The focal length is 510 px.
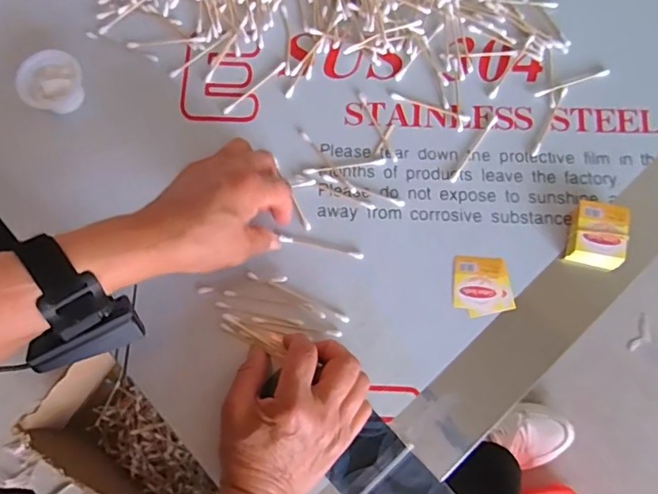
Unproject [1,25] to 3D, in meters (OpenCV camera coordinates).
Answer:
(-0.309, -0.209, 0.486)

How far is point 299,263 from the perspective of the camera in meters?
0.428

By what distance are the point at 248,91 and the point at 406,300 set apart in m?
0.233

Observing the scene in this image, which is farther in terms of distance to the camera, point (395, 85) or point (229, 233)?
point (395, 85)

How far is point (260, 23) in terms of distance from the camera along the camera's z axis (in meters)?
0.477

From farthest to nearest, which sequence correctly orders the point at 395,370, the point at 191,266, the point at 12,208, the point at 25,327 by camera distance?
the point at 12,208 → the point at 395,370 → the point at 191,266 → the point at 25,327

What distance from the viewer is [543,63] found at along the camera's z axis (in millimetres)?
468

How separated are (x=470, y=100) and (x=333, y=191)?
0.492 feet

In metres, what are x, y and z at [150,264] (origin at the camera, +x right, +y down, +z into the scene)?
(-0.115, 0.011, 0.332)

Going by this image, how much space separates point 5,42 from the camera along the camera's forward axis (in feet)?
1.591

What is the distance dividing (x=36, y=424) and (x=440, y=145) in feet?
2.127

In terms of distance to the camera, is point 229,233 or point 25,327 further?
point 229,233

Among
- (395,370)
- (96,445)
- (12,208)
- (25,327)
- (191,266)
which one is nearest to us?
(25,327)

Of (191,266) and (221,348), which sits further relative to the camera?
(221,348)

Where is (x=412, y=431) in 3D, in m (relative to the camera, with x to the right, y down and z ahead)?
(0.065, 0.142, 0.398)

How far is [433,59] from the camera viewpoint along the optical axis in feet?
1.542

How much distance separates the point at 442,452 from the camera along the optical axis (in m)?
0.396

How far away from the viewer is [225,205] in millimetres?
349

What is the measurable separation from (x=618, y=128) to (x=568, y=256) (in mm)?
128

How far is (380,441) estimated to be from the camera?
15.70 inches

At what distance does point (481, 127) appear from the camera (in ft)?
1.499

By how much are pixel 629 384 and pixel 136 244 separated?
845 millimetres

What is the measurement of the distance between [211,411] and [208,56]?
313 millimetres
